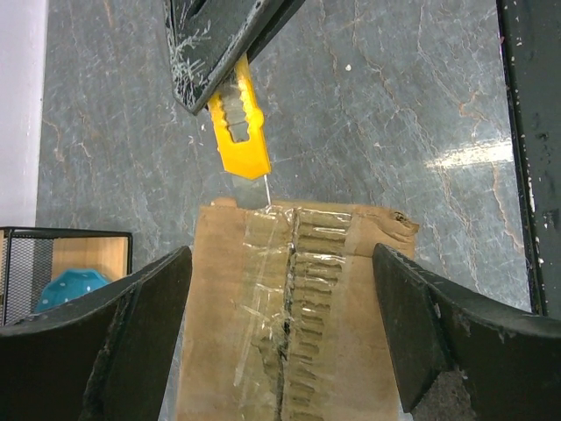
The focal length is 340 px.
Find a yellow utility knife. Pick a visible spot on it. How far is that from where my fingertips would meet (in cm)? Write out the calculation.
Where the fingertips would meet: pixel (281, 254), depth: about 14.9 cm
Yellow utility knife: pixel (238, 118), depth: about 15.6 cm
Ahead = object depth - fingertip depth = 15.6 - 14.9 = 0.7 cm
Right of the fingertips: about -2.0 cm
Down from the fingertips: about -6.1 cm
Distance = sqrt(ahead^2 + right^2 + down^2) = sqrt(0.7^2 + (-2.0)^2 + (-6.1)^2) = 6.5 cm
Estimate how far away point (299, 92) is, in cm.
41.2
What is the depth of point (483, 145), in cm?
33.0
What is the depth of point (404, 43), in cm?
36.9
